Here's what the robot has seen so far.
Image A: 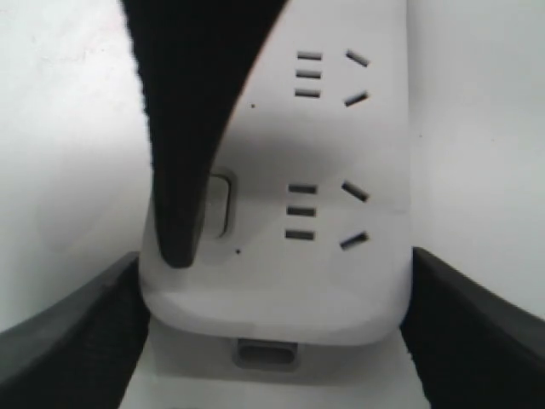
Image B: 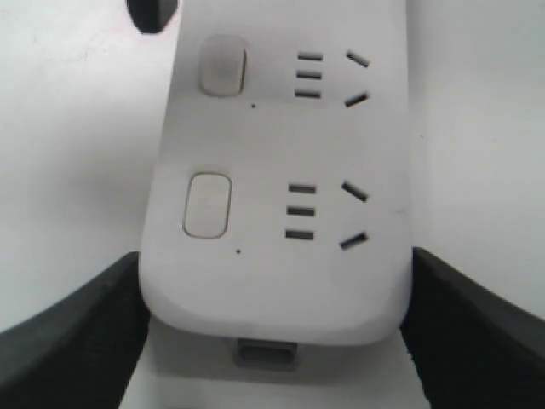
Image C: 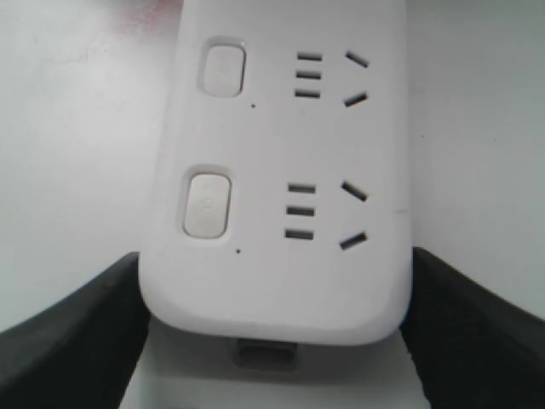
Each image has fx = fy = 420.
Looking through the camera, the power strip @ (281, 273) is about 95 mm away.
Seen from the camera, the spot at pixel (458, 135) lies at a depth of 151 mm.
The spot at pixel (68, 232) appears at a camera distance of 134 mm.
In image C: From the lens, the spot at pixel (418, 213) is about 142 mm away.
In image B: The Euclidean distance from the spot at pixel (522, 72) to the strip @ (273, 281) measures 131 mm.
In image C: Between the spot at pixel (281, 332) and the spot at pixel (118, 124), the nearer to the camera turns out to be the spot at pixel (281, 332).
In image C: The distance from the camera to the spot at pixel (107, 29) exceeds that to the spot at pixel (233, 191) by 57 mm.
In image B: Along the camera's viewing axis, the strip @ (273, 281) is 97 mm out.
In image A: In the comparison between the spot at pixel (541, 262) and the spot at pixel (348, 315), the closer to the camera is the spot at pixel (348, 315).
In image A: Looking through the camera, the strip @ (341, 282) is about 96 mm away.
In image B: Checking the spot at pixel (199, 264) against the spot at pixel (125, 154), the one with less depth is the spot at pixel (199, 264).
